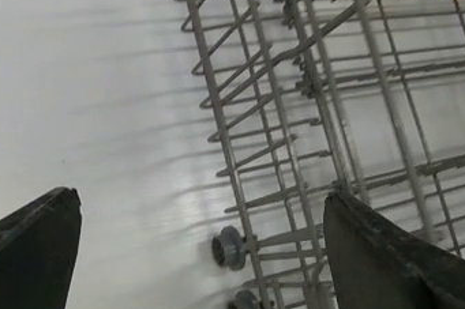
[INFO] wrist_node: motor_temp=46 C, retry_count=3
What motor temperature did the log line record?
46 C
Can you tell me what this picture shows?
Two dark gripper fingers reach in from the bottom corners toward a grey wire rack with small round wheel-like parts, set against a plain whitish surface.
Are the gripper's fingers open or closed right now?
Open, with a wide gap
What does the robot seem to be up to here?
It seems to be reaching toward or handling a wire rack.
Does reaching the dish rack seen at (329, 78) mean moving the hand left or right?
Right.
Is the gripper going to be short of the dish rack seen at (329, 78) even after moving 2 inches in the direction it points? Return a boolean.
True
